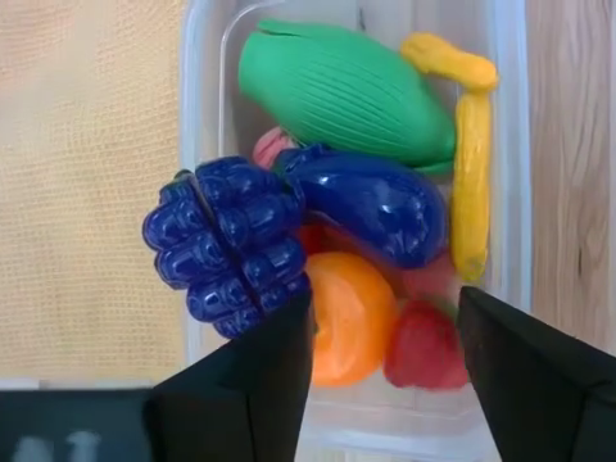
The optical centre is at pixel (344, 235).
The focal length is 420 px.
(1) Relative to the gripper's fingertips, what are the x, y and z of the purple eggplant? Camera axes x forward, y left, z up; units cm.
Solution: 2.6, 0.1, 2.9
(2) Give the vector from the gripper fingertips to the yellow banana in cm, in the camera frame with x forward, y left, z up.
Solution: 3.1, -3.2, 4.6
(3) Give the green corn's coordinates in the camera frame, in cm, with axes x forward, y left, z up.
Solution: 14.7, -0.1, 5.1
